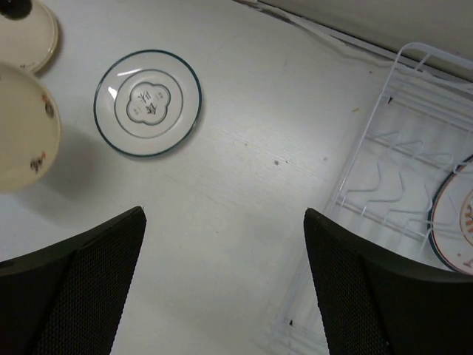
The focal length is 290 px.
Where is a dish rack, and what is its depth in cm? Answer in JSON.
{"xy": [416, 140], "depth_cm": 43.0}
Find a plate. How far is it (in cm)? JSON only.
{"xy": [148, 96], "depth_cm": 47.6}
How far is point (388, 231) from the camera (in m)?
0.419
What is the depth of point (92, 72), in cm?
49.9
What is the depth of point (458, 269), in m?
0.330
